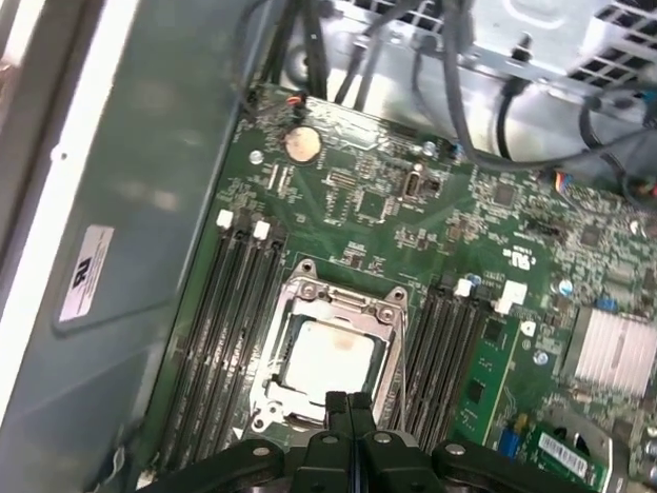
Input: How far does point (191, 401) lie from the point of view of this shot (inches)?
Output: 9.2 inches
Input: So which is further, point (276, 373) or point (106, 170)?
Output: point (276, 373)
Input: point (534, 21) vs point (150, 106), which is further away
Output: point (534, 21)
Input: What distance is point (443, 215) from the camera at (inches)?
Output: 9.7 inches
